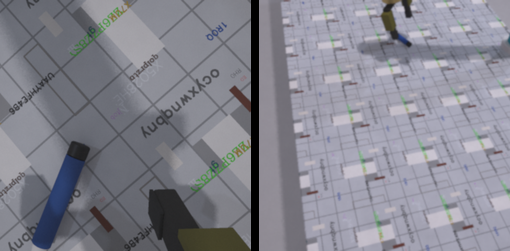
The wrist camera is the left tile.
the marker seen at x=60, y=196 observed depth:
20 cm
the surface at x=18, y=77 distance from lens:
21 cm
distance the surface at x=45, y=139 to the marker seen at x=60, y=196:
5 cm
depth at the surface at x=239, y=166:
22 cm
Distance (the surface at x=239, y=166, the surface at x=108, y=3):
17 cm
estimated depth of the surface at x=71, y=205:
21 cm
